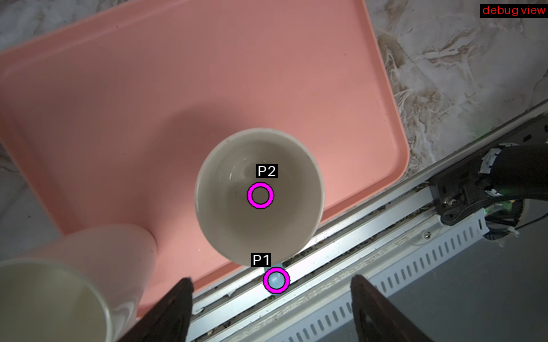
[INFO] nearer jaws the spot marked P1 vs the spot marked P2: the spot marked P1
